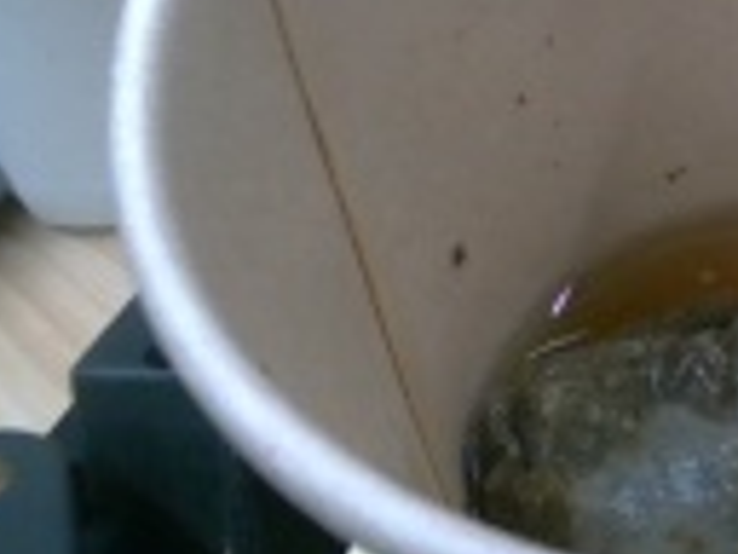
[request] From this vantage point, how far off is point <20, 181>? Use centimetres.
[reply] 37.9
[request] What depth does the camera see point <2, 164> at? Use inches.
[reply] 14.8
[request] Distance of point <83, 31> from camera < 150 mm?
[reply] no
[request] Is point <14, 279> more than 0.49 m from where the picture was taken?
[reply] no
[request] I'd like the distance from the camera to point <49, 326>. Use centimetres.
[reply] 37.3
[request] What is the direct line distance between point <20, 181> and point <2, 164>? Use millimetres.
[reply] 7
